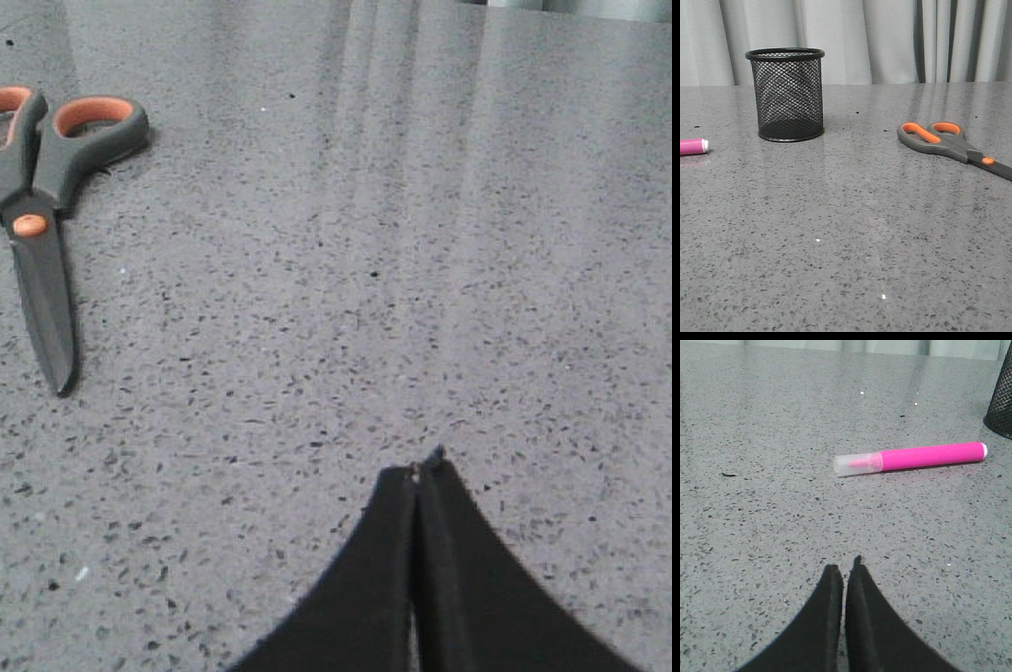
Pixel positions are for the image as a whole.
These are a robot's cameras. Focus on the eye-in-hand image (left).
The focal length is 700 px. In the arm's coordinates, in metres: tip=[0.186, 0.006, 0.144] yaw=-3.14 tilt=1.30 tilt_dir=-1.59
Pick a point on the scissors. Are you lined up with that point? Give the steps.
Scissors: pixel (39, 185)
Spot straight below the gripper: (416, 637)
Gap right in the image ≈ -0.134 m
Gap up in the image ≈ 0.162 m
Image right, in the arm's axes = (cos(yaw), sin(yaw)) = (cos(-3.14), sin(-3.14)) = (-1.000, -0.002)
Image up, in the arm's axes = (-sin(yaw), cos(yaw)) = (0.002, -1.000)
Move = gap right * image right + gap up * image up = -0.134 * (-1.000, -0.002) + 0.162 * (0.002, -1.000) = (0.134, -0.162) m
New position = tip + move = (0.186, 0.006) + (0.134, -0.162) = (0.320, -0.156) m
Length of the move = sqrt(0.134^2 + (-0.162)^2) = 0.210 m
Lined up (within 0.02 m)? 0.210 >= 0.02, so no
